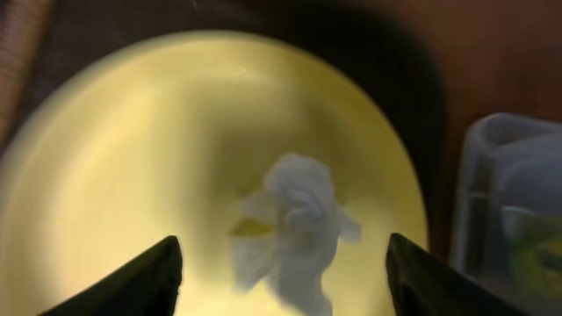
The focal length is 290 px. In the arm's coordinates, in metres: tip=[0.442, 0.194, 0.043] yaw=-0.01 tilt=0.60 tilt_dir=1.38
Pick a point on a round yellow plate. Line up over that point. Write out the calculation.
Round yellow plate: at (154, 140)
Going straight down, the gripper lands at: (266, 240)
Gap right in the picture ≈ -0.056 m
Gap up in the picture ≈ 0.049 m
Picture right, in the arm's axes = (cos(yaw), sin(yaw)) = (cos(-0.01), sin(-0.01)) = (1.000, -0.010)
Picture up, in the arm's axes = (-sin(yaw), cos(yaw)) = (0.010, 1.000)
Move = gap right · picture right + gap up · picture up = -0.056 · (1.000, -0.010) + 0.049 · (0.010, 1.000) = (-0.056, 0.050) m
Target = tip + move = (0.442, 0.194) + (-0.056, 0.050) = (0.386, 0.244) m
Distance to move = √((-0.056)² + 0.050²) = 0.075 m
Lined up already (within 0.02 m)? 0.075 ≥ 0.02, so no
